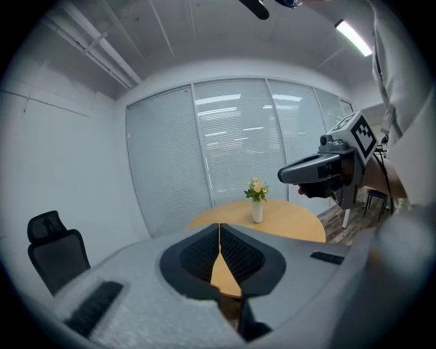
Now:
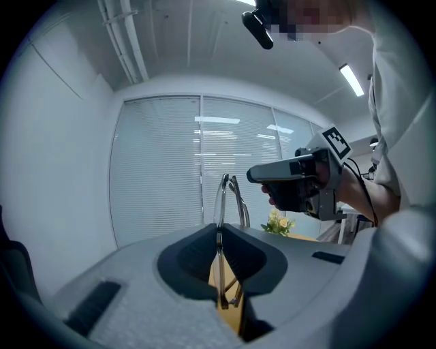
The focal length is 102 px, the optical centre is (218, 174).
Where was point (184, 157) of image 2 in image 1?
[187, 143]
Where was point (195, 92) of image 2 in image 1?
[186, 82]
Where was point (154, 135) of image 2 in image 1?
[159, 129]
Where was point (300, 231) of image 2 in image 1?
[307, 202]
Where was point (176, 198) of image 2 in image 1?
[185, 177]
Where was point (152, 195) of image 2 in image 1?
[167, 178]
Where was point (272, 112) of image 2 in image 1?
[266, 83]
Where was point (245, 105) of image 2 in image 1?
[237, 82]
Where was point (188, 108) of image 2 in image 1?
[182, 98]
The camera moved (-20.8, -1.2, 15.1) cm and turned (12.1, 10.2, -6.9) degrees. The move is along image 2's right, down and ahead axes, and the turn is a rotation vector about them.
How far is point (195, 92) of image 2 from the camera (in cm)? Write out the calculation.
Match in image 1: (186, 82)
Lens distortion: too large to triangulate
Depth by eye ≈ 109.9 cm
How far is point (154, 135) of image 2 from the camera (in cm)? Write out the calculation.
Match in image 1: (159, 129)
Lens distortion: too large to triangulate
Depth by eye ≈ 97.0 cm
